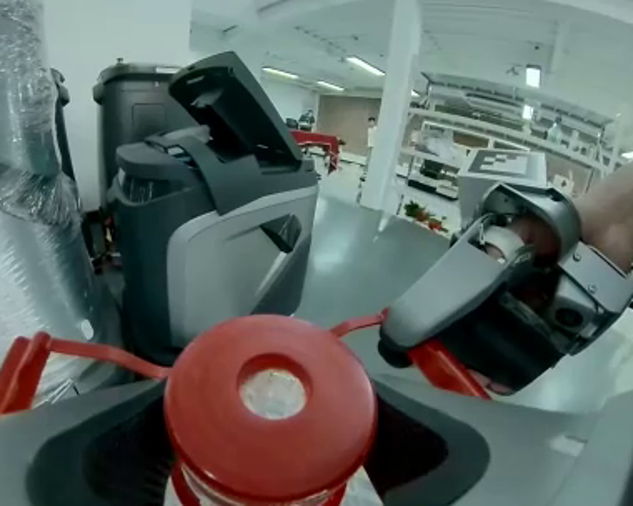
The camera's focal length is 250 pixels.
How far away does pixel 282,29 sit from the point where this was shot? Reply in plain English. The range from the camera to pixel 282,29 is 303.5 centimeters.
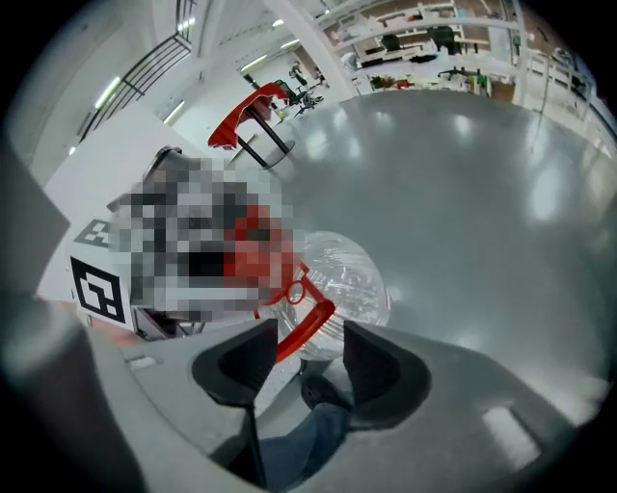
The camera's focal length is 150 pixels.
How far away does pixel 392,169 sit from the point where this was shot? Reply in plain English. The range from the camera to pixel 392,169 is 66.6 centimeters.
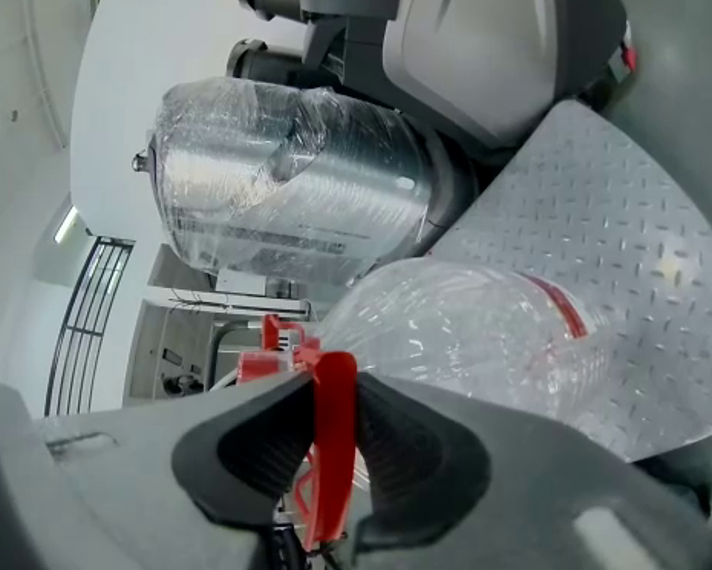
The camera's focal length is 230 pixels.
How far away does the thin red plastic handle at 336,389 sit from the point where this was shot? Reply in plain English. The range from the camera to the thin red plastic handle at 336,389 is 10.3 centimeters.
